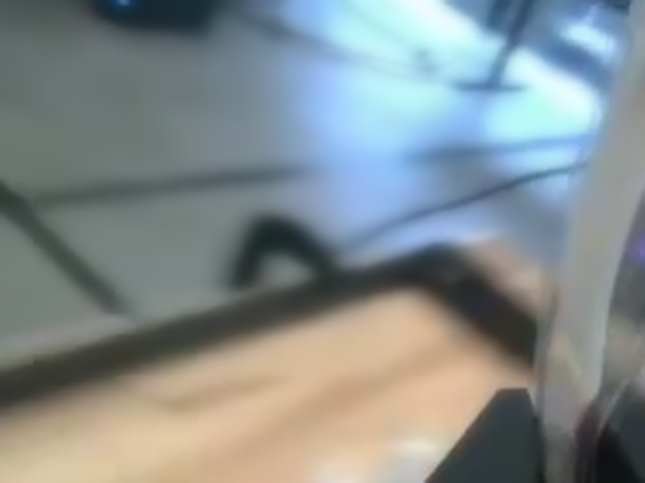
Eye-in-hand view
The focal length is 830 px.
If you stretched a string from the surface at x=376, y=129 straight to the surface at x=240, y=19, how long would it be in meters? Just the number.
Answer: 1.05
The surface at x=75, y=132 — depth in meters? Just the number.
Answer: 2.70
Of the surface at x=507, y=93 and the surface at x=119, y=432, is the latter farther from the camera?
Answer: nope
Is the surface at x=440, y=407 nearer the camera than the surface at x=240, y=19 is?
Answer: yep
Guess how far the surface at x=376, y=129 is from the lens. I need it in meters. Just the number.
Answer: 3.60
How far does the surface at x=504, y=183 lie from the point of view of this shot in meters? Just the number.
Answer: 3.58
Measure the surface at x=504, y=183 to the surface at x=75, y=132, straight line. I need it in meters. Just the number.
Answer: 1.75
